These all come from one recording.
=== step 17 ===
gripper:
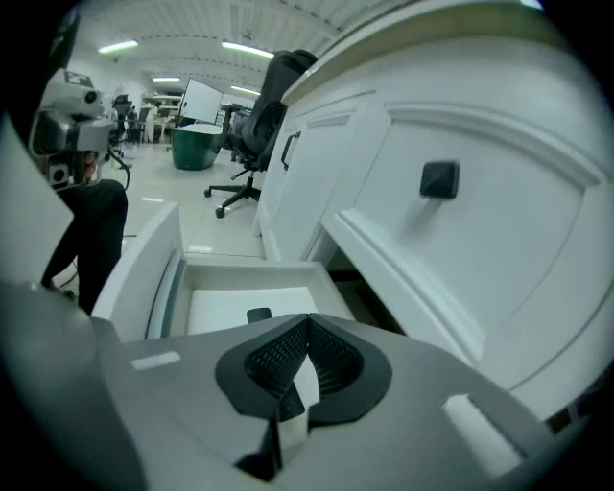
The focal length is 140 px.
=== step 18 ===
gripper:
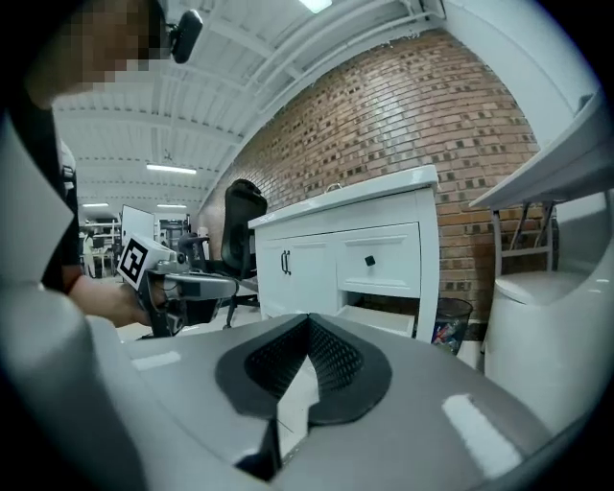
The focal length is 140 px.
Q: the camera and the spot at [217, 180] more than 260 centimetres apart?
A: yes
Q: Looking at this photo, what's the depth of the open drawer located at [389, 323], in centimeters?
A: 41.8
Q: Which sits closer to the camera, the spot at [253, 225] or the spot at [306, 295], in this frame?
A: spot at [306, 295]
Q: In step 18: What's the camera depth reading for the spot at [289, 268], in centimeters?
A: 74.4
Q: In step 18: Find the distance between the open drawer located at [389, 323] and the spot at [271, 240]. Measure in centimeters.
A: 71.6
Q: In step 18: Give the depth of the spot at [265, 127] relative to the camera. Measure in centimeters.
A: 172.9
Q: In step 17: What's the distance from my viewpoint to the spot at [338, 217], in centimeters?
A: 19.8
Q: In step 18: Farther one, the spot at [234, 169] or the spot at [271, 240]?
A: spot at [234, 169]
